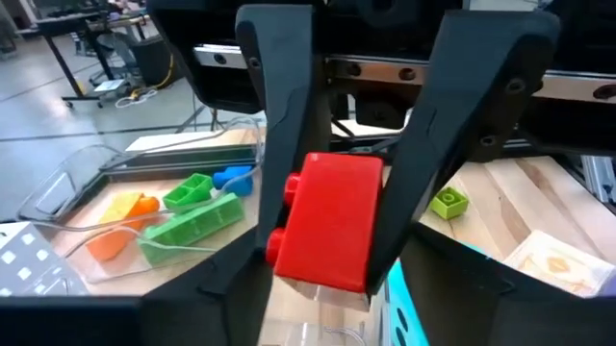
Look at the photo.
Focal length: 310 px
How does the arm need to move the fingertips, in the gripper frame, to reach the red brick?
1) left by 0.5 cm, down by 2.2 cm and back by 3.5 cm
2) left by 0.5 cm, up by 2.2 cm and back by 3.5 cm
2
